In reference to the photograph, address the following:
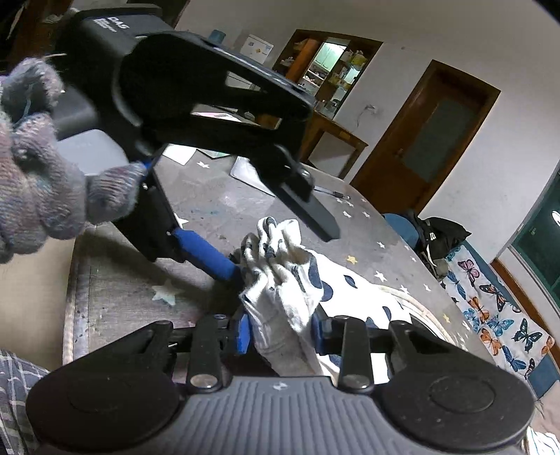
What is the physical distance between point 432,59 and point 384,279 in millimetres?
2863

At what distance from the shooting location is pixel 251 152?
10.9 cm

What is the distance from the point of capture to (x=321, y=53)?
11.756 feet

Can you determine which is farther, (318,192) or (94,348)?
(318,192)

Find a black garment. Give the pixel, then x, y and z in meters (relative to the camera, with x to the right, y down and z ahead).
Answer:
(441, 230), at (1.231, -0.086, 1.710)

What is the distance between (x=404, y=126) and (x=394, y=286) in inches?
98.62

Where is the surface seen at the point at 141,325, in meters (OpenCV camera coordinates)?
(-0.097, 0.058, 0.157)

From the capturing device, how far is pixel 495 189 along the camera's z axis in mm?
1523

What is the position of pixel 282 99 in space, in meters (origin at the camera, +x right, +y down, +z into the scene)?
(0.001, -0.056, 0.092)

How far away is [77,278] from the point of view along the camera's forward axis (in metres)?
0.151

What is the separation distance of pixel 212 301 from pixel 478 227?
2.206 m

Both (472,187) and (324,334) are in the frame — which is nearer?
(324,334)

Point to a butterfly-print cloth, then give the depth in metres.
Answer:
[496,315], 1.268 metres

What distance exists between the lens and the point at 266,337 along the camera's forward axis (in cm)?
12.4

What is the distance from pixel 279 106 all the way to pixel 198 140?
4.0cm

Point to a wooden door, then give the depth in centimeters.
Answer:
(426, 139), 216.4 centimeters

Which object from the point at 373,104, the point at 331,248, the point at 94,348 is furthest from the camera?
the point at 373,104

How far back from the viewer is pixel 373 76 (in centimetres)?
249.3

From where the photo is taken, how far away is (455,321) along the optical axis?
0.452 metres

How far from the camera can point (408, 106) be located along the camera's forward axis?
2.170 metres
